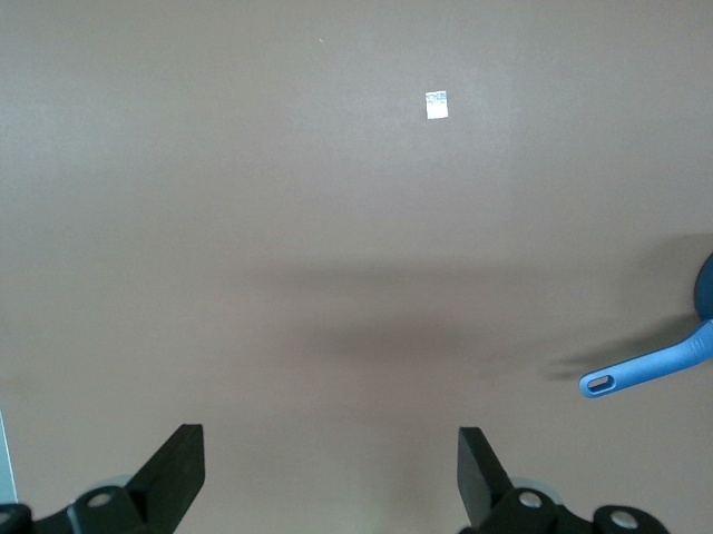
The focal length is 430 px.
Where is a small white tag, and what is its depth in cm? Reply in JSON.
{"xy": [437, 100], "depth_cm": 51.6}
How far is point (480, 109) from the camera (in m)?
0.51
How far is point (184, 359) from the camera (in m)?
0.63
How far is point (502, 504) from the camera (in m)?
0.10
